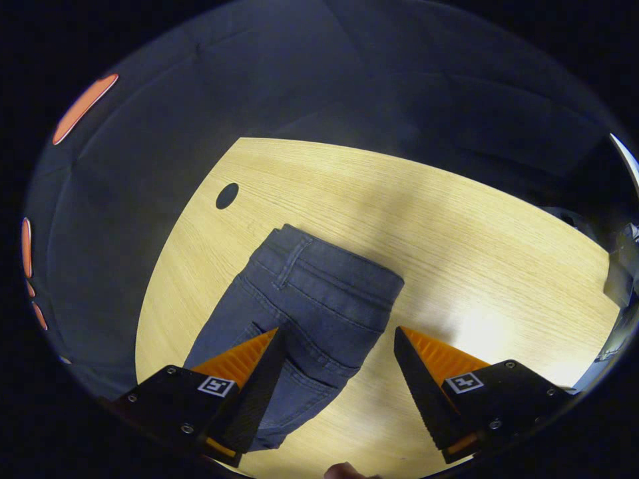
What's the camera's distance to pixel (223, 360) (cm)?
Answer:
9.3 centimetres
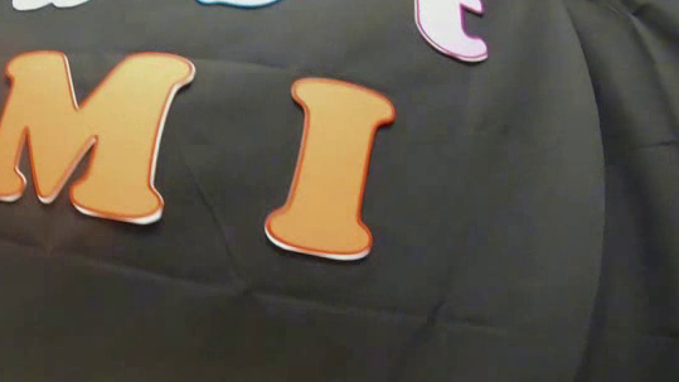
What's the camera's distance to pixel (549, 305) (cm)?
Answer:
63.3 centimetres
